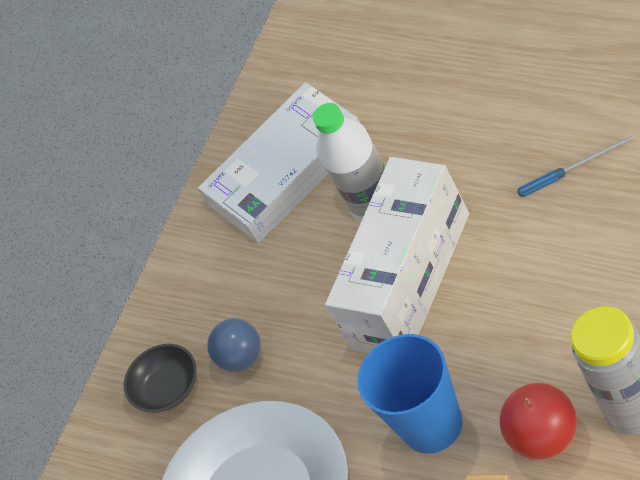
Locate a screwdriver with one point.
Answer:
(559,173)

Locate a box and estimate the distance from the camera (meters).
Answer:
(271, 167), 2.630 meters

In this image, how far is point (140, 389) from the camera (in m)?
2.560

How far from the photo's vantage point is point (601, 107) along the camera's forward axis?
8.441ft

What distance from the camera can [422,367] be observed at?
239.7 cm

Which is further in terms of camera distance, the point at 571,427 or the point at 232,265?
the point at 232,265

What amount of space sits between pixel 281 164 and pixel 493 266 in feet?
0.908

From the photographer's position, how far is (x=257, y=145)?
8.707 ft

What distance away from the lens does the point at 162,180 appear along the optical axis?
12.552ft

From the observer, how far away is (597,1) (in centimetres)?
265.5

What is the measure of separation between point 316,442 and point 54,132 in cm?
162.4

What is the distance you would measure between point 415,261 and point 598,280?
0.188 meters

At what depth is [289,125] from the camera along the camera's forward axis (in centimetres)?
265.4

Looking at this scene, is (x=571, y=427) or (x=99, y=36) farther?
(x=99, y=36)

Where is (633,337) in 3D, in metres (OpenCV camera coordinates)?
(0.292, 0.091, 2.238)

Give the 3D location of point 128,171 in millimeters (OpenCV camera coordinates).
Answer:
(-307, -110, 3860)

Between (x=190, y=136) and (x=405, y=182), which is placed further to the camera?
(x=190, y=136)

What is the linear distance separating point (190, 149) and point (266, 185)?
1.236 m

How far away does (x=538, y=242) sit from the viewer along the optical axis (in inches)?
98.56
